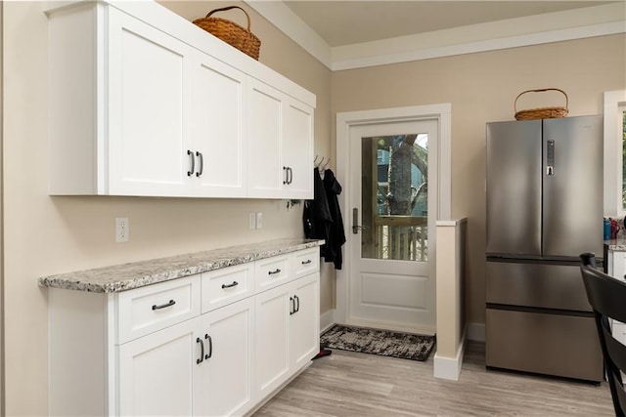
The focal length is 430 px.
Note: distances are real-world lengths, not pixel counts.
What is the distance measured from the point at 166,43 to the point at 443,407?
257 centimetres

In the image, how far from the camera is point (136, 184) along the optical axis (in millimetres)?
1741

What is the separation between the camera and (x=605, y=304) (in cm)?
112

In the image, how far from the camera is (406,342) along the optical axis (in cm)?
387

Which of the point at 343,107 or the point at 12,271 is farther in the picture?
the point at 343,107

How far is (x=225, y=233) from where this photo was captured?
273 centimetres

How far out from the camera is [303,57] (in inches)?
153

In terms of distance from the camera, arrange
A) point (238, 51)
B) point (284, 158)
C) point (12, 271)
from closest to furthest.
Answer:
point (12, 271) → point (238, 51) → point (284, 158)

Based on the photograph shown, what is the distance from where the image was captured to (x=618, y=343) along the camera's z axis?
3.76ft

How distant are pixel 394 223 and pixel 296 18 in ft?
7.01

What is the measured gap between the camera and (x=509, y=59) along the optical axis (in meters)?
3.81

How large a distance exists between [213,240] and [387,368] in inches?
66.9

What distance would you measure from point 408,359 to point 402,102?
240 centimetres

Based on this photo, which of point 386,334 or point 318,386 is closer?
point 318,386

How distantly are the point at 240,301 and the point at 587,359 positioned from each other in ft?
8.11

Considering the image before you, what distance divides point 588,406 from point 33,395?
3029 mm

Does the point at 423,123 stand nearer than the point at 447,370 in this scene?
No

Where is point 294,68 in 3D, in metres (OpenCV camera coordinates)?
(-0.16, -1.22, 3.72)

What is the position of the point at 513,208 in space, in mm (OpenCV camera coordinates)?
(1464, 0, 3121)

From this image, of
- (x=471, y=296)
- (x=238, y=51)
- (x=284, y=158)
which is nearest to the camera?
(x=238, y=51)

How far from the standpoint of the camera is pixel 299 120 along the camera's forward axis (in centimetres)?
312

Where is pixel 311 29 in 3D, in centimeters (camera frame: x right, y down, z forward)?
(-1, -166, 396)

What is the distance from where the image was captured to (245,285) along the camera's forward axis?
7.57 ft
